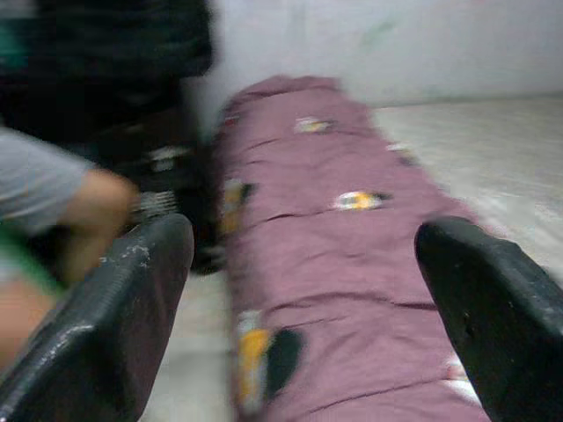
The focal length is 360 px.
I'm checking: the surface at <451, 329> further than 50 millimetres from the camera?
[A] No
[B] Yes
-> [B]
I want to know how far the surface at <141, 13> is from the camera.
[A] 857 millimetres
[B] 441 millimetres
-> [A]
What's the camera's distance to the surface at <32, 233>?
[A] 440 millimetres
[B] 738 millimetres
[C] 262 millimetres
[D] 1239 millimetres
-> [B]
I want to know how far the surface at <208, 36> is from the camera.
[A] 1767 millimetres
[B] 971 millimetres
-> [B]
Are the camera and the surface at <527, 218> separated by more than 2000 millimetres?
[A] No
[B] Yes
-> [A]
Camera distance of the surface at <301, 406>?
[A] 441 millimetres
[B] 944 millimetres
[C] 4327 millimetres
[D] 2021 millimetres
-> [A]
Estimate depth: the surface at <462, 185>.
[A] 628 millimetres
[B] 923 millimetres
-> [B]
